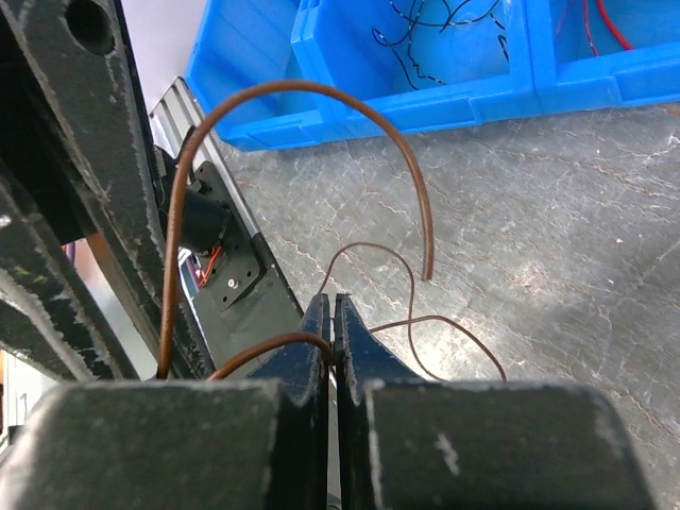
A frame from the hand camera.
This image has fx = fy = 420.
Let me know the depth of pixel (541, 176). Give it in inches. 11.4 inches.
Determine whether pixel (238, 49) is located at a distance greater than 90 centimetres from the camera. No
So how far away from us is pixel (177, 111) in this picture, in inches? Pixel (177, 111) sits about 24.1 inches away.
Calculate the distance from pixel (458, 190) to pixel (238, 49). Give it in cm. Approximately 27.6 centimetres.
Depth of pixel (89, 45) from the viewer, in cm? Pixel (89, 45) sits about 7.6 centimetres away.
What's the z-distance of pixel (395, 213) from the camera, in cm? Roughly 35.0 centimetres from the viewpoint.
